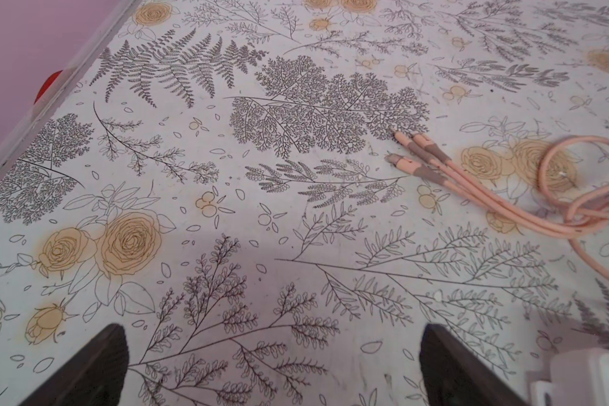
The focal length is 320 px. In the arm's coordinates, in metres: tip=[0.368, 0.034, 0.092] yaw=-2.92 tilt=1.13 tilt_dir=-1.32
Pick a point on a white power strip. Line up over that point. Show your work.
White power strip: pixel (608, 392)
Spot straight below the gripper: (281, 378)
Error right in the picture ≈ 0.130 m
Error up in the picture ≈ -0.009 m
Picture right, in the arm's axes = (cos(yaw), sin(yaw)) = (cos(-2.92), sin(-2.92)) = (-0.976, -0.220)
Picture up, in the arm's axes = (-sin(yaw), cos(yaw)) = (0.220, -0.976)
Move = error right × picture right + error up × picture up = 0.130 × (-0.976, -0.220) + (-0.009) × (0.220, -0.976) = (-0.129, -0.020) m
New position = tip + move = (0.368, 0.034) + (-0.129, -0.020) = (0.239, 0.014) m
Length of the move = √((-0.129)² + (-0.020)²) = 0.131 m
Lined up to begin with (within 0.02 m)? 0.131 ≥ 0.02, so no
